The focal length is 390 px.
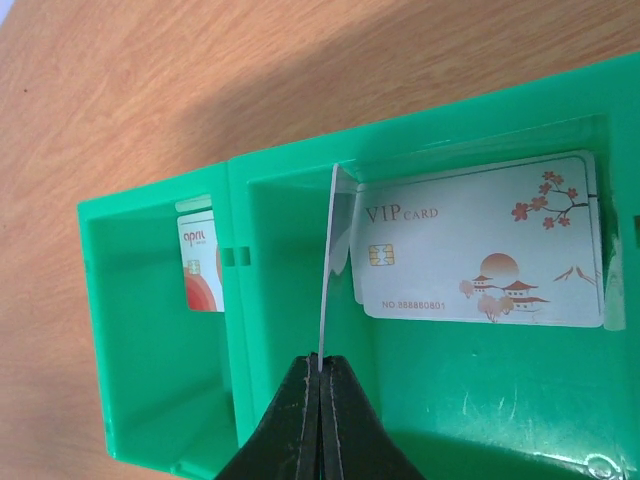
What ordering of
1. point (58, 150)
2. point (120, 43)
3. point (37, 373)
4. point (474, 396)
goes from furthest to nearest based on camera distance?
point (37, 373) → point (58, 150) → point (120, 43) → point (474, 396)

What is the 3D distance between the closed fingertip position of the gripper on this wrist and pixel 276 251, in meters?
0.057

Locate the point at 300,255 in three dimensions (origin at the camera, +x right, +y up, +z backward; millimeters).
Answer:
(-6, -7, -153)

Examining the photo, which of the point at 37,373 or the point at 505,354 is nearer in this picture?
the point at 505,354

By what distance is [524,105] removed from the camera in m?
0.086

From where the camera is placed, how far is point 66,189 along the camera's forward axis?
0.389 metres

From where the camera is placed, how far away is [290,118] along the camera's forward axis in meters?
0.221

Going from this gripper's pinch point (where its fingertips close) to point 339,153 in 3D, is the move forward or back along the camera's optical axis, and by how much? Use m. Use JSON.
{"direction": "forward", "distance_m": 0.018}

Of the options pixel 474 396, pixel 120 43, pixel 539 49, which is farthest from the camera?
pixel 120 43

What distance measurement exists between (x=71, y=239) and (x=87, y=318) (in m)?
0.081

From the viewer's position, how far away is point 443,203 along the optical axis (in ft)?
0.489

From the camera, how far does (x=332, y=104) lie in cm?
20.4

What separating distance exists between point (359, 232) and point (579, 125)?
9.5 centimetres

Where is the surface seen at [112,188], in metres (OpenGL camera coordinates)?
(-0.177, 0.042, -0.337)

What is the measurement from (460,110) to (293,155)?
5.1 centimetres

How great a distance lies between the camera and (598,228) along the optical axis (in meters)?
0.122

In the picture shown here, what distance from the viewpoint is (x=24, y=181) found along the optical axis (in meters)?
0.450

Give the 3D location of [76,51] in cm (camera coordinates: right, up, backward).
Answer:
(-22.0, 16.9, -35.5)

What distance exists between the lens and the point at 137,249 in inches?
8.91

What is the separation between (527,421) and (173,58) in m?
0.300

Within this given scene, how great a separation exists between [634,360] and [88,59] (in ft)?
1.372

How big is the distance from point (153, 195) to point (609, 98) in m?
0.159

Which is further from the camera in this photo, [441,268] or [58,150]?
[58,150]

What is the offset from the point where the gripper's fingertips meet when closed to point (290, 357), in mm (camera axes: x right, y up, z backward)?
(-10, -11, -50)

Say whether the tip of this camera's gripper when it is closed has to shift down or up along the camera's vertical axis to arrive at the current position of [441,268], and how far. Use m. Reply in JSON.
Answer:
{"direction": "up", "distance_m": 0.022}

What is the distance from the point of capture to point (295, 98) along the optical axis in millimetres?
218

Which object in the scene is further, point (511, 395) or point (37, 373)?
point (37, 373)
